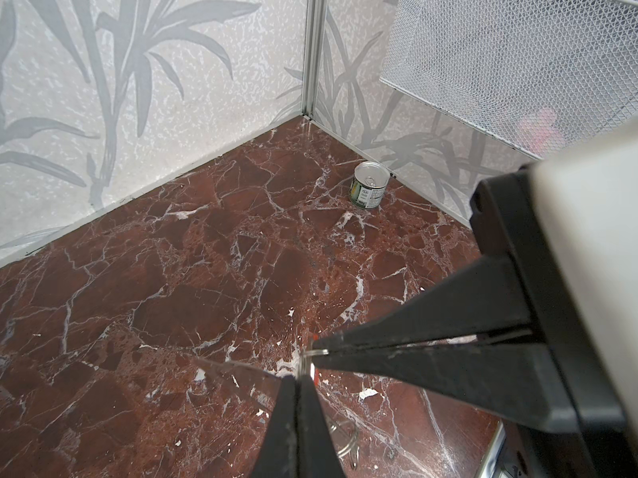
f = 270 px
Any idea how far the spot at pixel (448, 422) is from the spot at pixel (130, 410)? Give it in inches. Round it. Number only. 17
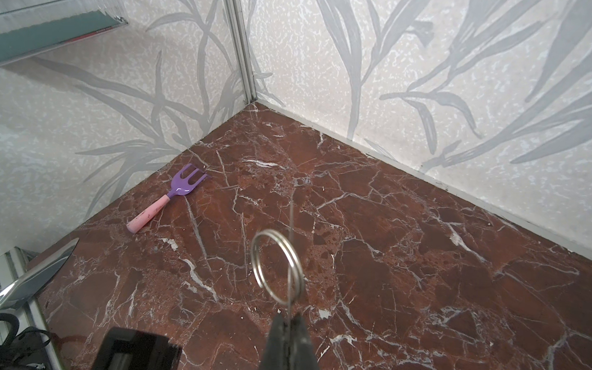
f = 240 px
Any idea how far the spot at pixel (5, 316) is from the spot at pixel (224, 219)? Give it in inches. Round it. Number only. 16
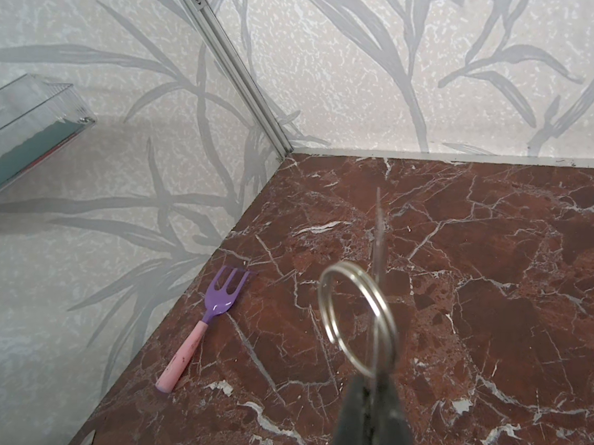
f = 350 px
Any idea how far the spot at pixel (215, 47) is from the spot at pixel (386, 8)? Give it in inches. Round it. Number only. 16
